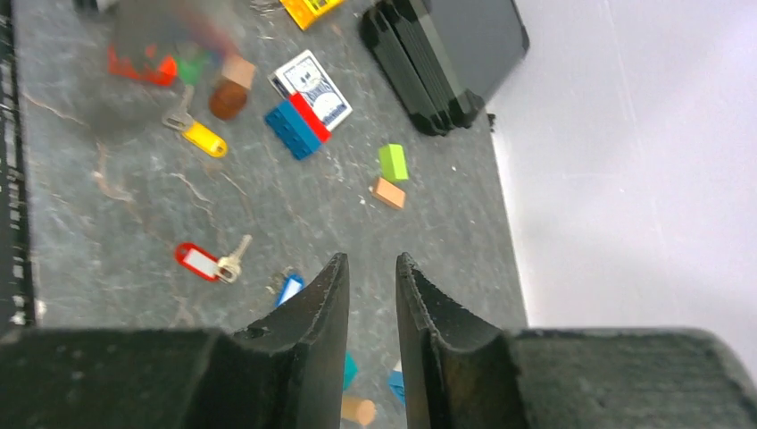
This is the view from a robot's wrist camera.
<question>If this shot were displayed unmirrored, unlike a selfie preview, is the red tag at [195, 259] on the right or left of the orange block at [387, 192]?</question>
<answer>Left</answer>
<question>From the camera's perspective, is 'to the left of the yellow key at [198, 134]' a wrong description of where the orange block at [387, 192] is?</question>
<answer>Yes</answer>
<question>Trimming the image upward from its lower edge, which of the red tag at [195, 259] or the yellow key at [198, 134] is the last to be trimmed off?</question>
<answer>The yellow key</answer>
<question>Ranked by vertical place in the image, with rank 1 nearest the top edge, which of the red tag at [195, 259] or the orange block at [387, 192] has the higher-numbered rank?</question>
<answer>The red tag</answer>
